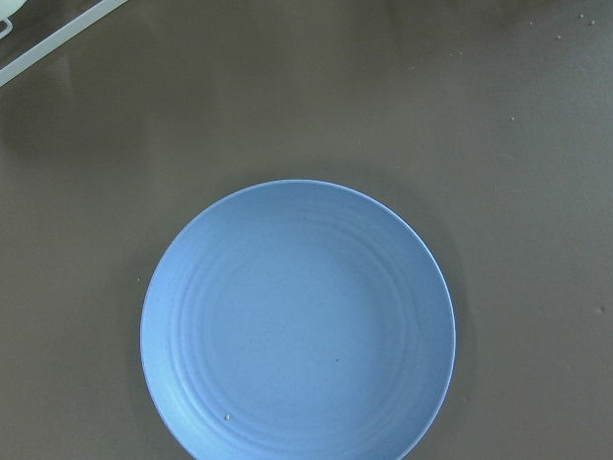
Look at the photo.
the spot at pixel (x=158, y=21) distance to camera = 14.6 inches.
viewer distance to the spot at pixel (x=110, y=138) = 14.5 inches.
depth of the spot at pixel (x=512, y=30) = 14.3 inches.
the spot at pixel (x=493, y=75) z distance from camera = 14.2 inches.
